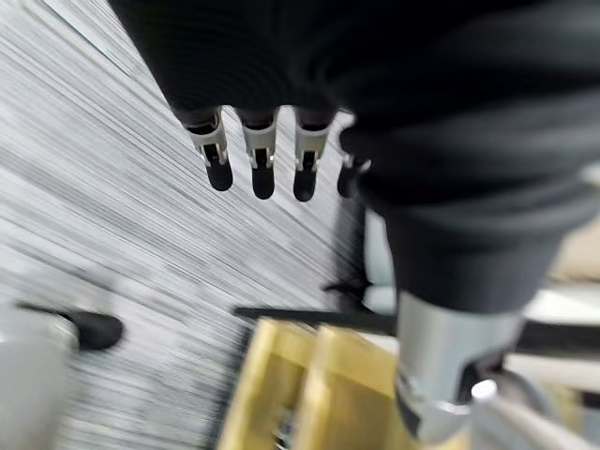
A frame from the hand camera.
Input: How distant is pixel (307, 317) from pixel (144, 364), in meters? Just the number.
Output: 0.333
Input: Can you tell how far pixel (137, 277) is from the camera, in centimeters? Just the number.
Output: 57.7
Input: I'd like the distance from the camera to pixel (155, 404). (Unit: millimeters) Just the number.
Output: 566
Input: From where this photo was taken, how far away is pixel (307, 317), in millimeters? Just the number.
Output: 511
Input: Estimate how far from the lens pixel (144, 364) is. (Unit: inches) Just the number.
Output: 22.2
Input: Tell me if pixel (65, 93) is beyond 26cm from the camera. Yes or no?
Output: Yes.
